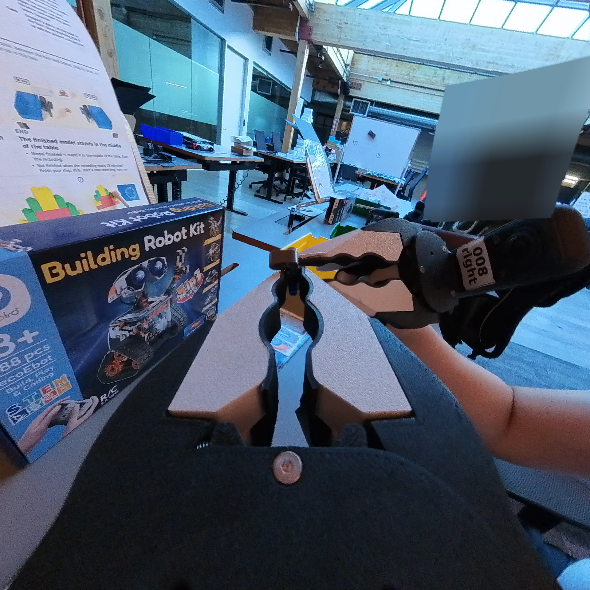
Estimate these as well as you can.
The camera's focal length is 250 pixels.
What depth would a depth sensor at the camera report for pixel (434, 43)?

4.571 meters

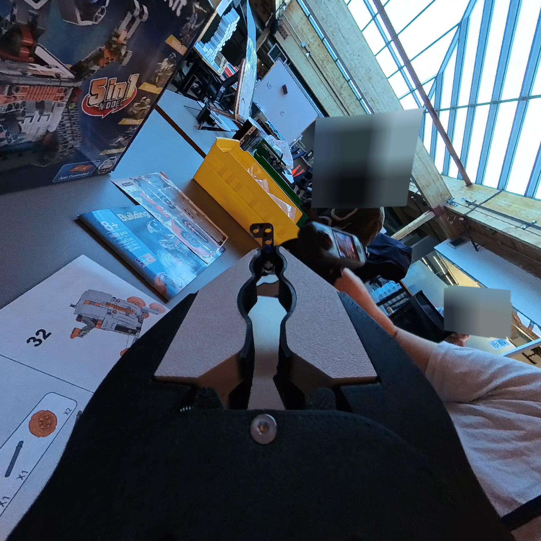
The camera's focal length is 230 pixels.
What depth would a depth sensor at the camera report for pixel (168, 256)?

0.293 meters

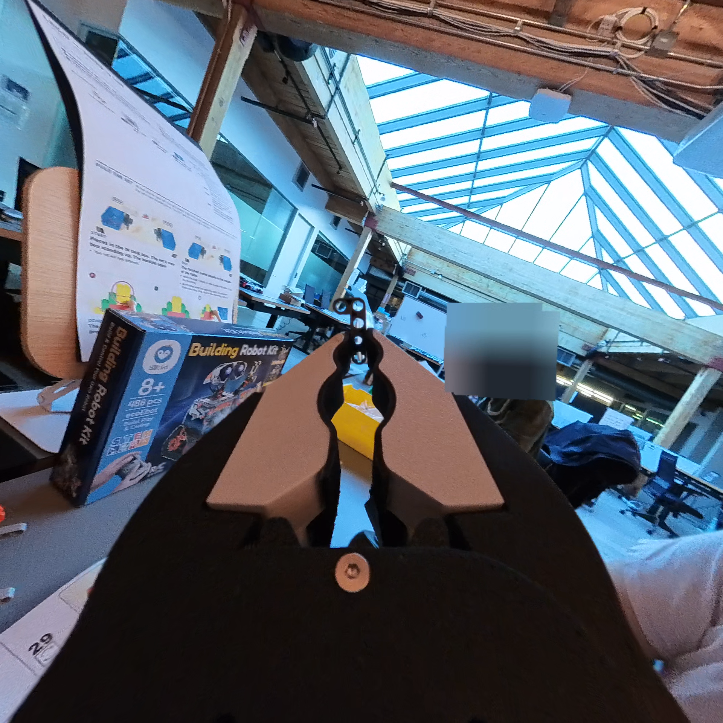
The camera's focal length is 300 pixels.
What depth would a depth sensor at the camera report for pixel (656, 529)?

4.224 meters

